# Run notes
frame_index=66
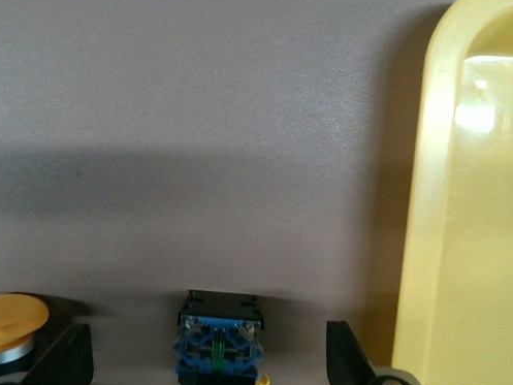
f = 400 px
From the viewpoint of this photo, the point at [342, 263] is 18.6 centimetres away.
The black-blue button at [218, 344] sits 16.1 centimetres from the camera.
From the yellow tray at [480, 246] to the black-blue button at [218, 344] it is 12.7 centimetres.
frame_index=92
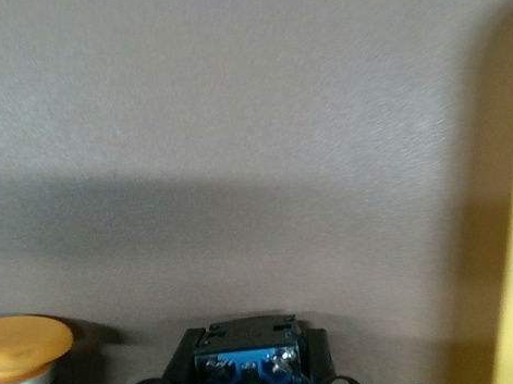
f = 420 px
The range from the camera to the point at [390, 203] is 15.8 centimetres.
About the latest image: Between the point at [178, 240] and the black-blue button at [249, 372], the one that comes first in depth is the black-blue button at [249, 372].
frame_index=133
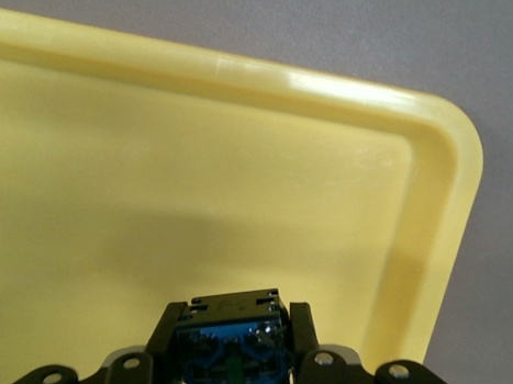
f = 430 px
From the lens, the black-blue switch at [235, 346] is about 13.0 centimetres away.
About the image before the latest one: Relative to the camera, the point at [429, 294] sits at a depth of 15.7 centimetres.
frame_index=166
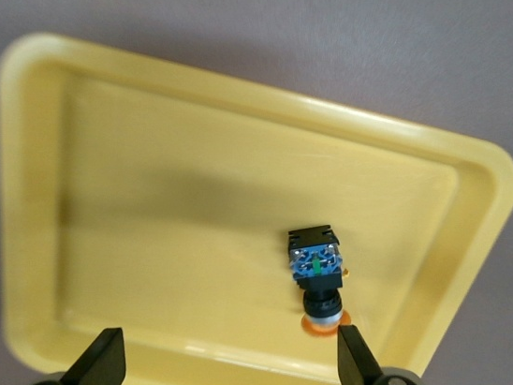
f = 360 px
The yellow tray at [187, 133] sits 25.1 centimetres from the camera.
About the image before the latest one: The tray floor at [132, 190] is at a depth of 23.3 centimetres.
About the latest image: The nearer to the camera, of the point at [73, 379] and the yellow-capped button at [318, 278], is the point at [73, 379].
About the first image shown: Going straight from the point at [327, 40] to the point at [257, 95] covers 3.9 centimetres.
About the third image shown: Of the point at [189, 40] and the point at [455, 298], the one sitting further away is the point at [455, 298].
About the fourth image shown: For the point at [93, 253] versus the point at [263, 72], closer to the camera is the point at [263, 72].
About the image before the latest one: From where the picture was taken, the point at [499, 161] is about 23.5 centimetres away.
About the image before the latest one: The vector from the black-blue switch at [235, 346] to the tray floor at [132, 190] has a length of 12.9 centimetres.
